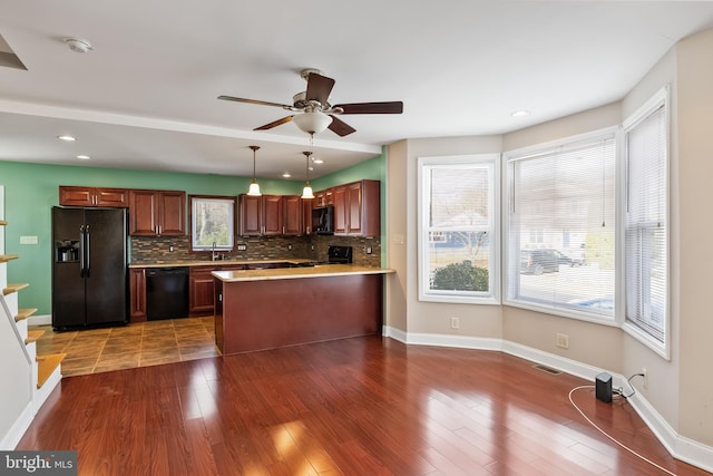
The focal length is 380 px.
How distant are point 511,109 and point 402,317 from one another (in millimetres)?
2617

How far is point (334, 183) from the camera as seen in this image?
6.43 metres

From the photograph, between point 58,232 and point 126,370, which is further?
point 58,232

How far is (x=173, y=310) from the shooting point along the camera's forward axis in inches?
235

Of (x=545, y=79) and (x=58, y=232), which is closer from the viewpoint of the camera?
(x=545, y=79)

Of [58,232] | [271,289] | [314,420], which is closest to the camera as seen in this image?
[314,420]

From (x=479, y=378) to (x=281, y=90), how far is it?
9.92ft

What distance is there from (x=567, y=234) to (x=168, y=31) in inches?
143

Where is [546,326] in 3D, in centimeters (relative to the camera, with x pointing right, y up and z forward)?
(192, -89, 382)

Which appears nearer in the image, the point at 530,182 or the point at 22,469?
the point at 22,469

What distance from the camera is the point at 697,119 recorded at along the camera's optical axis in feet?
7.20

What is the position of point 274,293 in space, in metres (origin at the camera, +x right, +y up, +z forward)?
(-0.96, -0.65, 4.42)

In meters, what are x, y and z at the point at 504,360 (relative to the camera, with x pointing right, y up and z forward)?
(1.54, -1.27, 3.94)

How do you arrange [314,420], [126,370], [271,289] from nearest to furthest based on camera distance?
1. [314,420]
2. [126,370]
3. [271,289]

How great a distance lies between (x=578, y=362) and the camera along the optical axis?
352 cm

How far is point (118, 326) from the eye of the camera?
18.2 feet

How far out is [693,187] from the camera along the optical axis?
2.21 m

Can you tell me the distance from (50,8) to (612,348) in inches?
177

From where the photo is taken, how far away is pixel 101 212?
548 centimetres

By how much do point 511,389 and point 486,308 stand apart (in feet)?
4.05

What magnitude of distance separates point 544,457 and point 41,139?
544 cm

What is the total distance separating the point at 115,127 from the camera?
12.0 feet

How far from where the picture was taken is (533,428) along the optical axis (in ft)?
8.36
